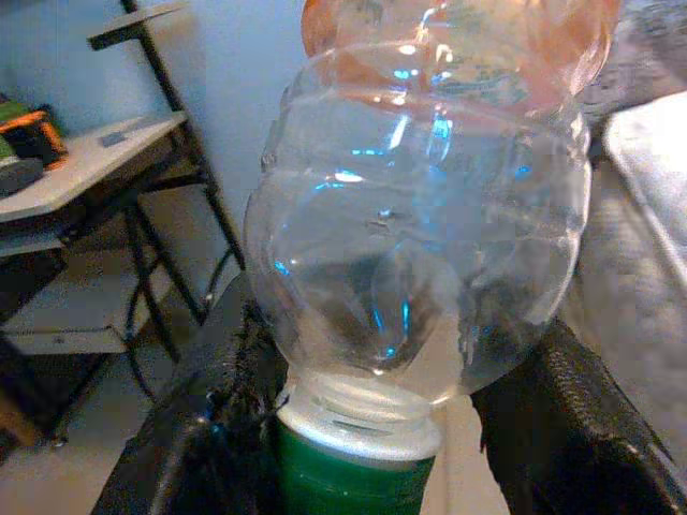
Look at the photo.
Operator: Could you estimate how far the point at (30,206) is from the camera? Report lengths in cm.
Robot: About 60.5 cm.
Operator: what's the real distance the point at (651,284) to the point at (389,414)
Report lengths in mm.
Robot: I'd say 536 mm.
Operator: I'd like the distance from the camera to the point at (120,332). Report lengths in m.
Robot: The point at (120,332) sits about 1.001 m away.
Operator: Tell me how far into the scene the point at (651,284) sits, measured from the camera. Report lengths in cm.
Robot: 48.1 cm from the camera.
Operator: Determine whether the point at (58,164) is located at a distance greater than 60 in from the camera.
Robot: nope
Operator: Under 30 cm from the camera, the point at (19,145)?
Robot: nope
